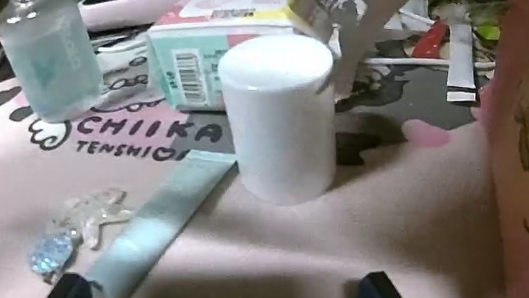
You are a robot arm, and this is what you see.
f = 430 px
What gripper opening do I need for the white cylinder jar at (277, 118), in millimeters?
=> 36 millimeters
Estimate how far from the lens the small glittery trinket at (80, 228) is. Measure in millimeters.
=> 166 millimeters
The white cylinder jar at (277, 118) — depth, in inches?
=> 5.3 inches
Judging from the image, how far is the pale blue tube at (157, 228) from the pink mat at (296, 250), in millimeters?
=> 51 millimeters
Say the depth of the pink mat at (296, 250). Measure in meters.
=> 0.144 meters
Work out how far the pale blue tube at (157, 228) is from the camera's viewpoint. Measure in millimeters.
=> 154 millimeters
